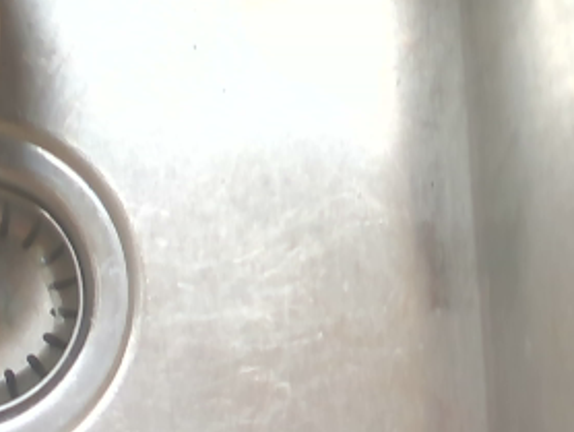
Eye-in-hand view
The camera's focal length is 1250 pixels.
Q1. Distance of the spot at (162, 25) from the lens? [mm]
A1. 399 mm

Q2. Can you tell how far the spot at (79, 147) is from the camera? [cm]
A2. 39.7 cm

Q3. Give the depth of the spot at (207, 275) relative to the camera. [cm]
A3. 39.3 cm

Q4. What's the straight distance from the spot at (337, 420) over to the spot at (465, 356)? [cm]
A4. 4.4 cm

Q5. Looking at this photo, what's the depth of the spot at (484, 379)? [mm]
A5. 385 mm

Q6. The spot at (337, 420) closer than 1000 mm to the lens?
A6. yes

